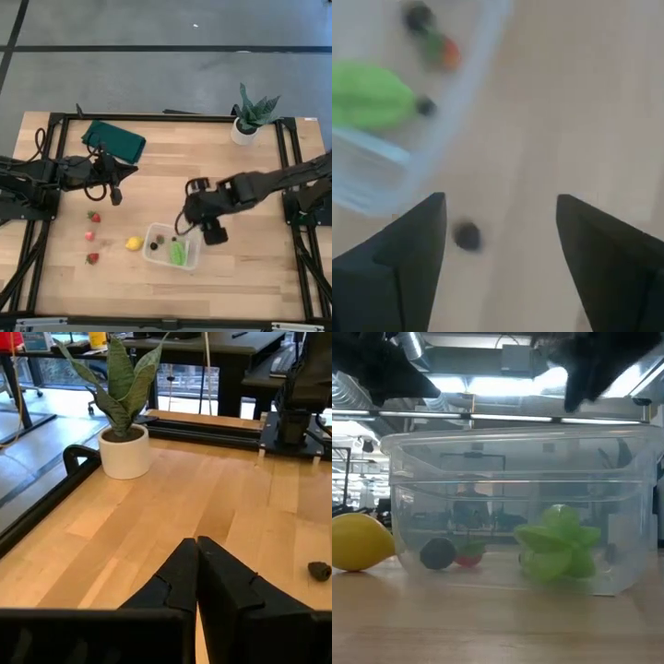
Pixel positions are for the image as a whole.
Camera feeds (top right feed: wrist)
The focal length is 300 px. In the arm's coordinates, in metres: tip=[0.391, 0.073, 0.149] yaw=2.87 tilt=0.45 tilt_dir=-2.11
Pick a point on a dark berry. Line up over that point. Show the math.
Dark berry: at (468, 236)
Going straight down, the gripper lands at: (462, 197)
Gap right in the image ≈ 0.006 m
Gap up in the image ≈ -0.034 m
Image right, in the arm's axes = (cos(yaw), sin(yaw)) = (cos(2.87), sin(2.87)) = (-0.963, 0.268)
Image up, in the arm's axes = (-sin(yaw), cos(yaw)) = (-0.268, -0.963)
Move = gap right × image right + gap up × image up = 0.006 × (-0.963, 0.268) + (-0.034) × (-0.268, -0.963) = (0.003, 0.034) m
Target = tip + move = (0.391, 0.073) + (0.003, 0.034) = (0.394, 0.107) m
Distance to move = √(0.003² + 0.034²) = 0.034 m
Already lined up (within 0.02 m)? 0.034 ≥ 0.02, so no
